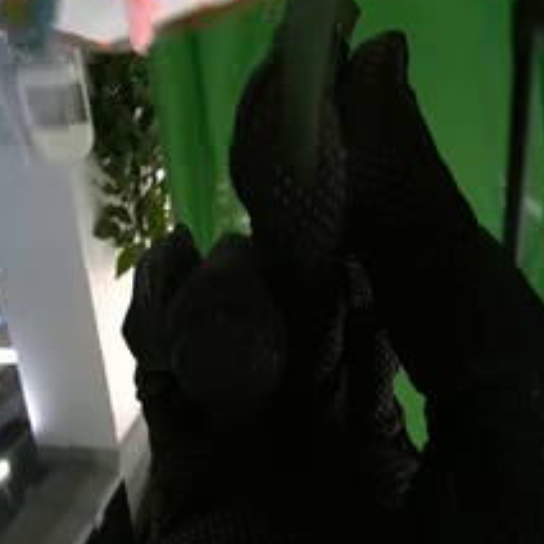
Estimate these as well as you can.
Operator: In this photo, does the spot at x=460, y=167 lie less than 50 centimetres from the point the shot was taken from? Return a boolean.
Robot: False
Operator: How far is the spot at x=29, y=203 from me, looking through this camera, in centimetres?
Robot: 285.9 centimetres
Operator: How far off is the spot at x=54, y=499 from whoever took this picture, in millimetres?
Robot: 3129 millimetres
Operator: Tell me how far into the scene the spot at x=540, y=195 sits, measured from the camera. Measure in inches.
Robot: 40.6 inches
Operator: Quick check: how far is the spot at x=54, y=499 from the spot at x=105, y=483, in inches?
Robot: 20.3 inches
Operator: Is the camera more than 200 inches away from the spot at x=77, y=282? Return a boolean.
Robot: False
